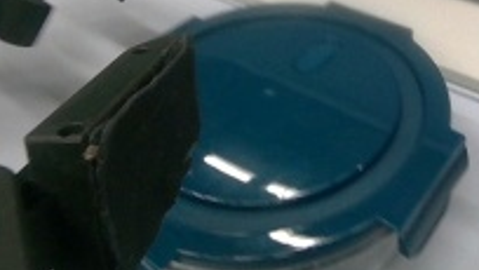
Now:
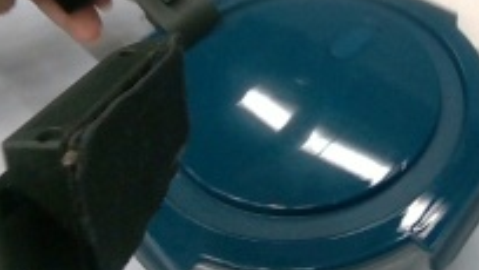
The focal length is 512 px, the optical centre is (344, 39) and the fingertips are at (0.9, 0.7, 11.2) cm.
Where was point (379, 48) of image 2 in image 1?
[341, 61]
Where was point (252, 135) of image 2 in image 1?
[223, 141]
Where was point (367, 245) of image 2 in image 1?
[340, 230]
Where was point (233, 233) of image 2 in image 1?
[209, 228]
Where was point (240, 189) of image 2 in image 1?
[214, 189]
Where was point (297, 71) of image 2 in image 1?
[264, 84]
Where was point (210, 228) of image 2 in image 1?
[185, 226]
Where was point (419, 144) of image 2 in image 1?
[382, 140]
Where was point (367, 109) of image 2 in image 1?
[332, 112]
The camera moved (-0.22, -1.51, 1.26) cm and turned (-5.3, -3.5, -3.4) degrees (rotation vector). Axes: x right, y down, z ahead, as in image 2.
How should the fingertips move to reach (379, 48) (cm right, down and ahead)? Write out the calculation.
In image 1: (341, 61)
Lens distortion: small
With the camera's turn undone = (341, 61) rotated by (5.3, 3.5, 3.4) degrees = (372, 14)
Parallax in y = 14 - 48 = -34 px
Pixels from centre = 14 - 39 = -25 px
Depth = (focal length * move down - pixels from centre * move ahead) / parallax = (512 * (-1.51) - (-25) * 1.26) / (-34) = (-773.12 - (-31.5)) / (-34) = -741.62 / (-34) = 21.8 cm
Right of the camera = (x - centre x) * depth / focal length = (379 - 344) * 21.8 / 512 = 1.5 cm
Down from the camera = (y - centre y) * depth / focal length = (48 - 39) * 21.8 / 512 = 0.4 cm
Offset = (right, down, depth) - fingertips = (1.5, 0.4, 21.8) - (0.9, 0.7, 11.2) = (0.6, -0.3, 10.6) cm
Between the fingers? no
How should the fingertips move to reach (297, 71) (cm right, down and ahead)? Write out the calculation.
In image 1: (264, 84)
Lens distortion: small
With the camera's turn undone = (264, 84) rotated by (5.3, 3.5, 3.4) degrees = (295, 33)
Parallax in y = 33 - 71 = -38 px
Pixels from centre = 33 - 39 = -6 px
Depth = (focal length * move down - pixels from centre * move ahead) / parallax = (512 * (-1.51) - (-6) * 1.26) / (-38) = (-773.12 - (-7.56)) / (-38) = -765.56 / (-38) = 20.1 cm
Right of the camera = (x - centre x) * depth / focal length = (297 - 344) * 20.1 / 512 = -1.8 cm
Down from the camera = (y - centre y) * depth / focal length = (71 - 39) * 20.1 / 512 = 1.3 cm
Offset = (right, down, depth) - fingertips = (-1.8, 1.3, 20.1) - (0.9, 0.7, 11.2) = (-2.7, 0.6, 8.9) cm
Between the fingers? no
